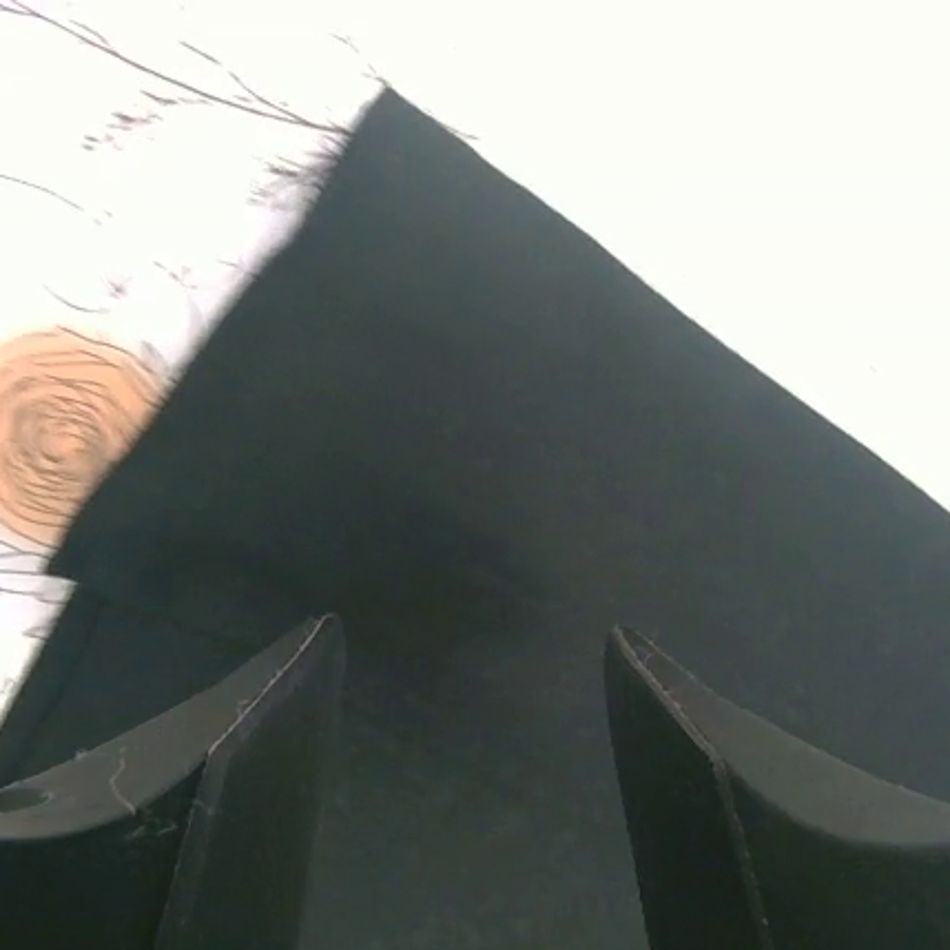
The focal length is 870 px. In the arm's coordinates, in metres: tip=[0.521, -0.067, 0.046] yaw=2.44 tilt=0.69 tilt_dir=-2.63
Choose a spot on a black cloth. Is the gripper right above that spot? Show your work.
Black cloth: at (450, 437)
Where the gripper would land: (430, 598)
Gap right in the picture ≈ 0.004 m
Gap up in the picture ≈ 0.032 m
Picture right, in the arm's axes = (cos(yaw), sin(yaw)) = (cos(2.44), sin(2.44)) = (-0.764, 0.645)
Picture up, in the arm's axes = (-sin(yaw), cos(yaw)) = (-0.645, -0.764)
Move = gap right * picture right + gap up * picture up = 0.004 * (-0.764, 0.645) + 0.032 * (-0.645, -0.764) = (-0.024, -0.022) m
Target = tip + move = (0.521, -0.067) + (-0.024, -0.022) = (0.497, -0.089) m
Length of the move = sqrt((-0.024)^2 + (-0.022)^2) = 0.033 m
Lined up (within 0.02 m)? 0.033 >= 0.02, so no
